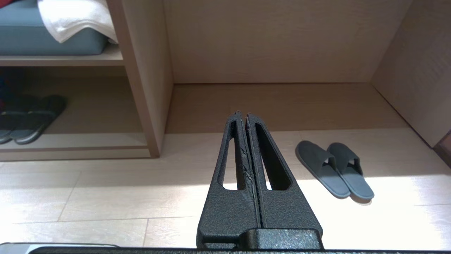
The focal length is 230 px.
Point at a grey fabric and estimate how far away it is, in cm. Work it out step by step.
Position in the image: (312, 155)
Opposite edges: (300, 142), (350, 192)
Size in pixels = sqrt((350 - 300)^2 + (192 - 142)^2) = 71 px
Actual size: about 26.1 cm
Depth = focal length * actual size / size in pixels = 230 * 26.1 / 71 = 84.5 cm
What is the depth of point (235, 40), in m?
1.140
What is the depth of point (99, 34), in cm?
62.1
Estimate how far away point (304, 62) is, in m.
1.241
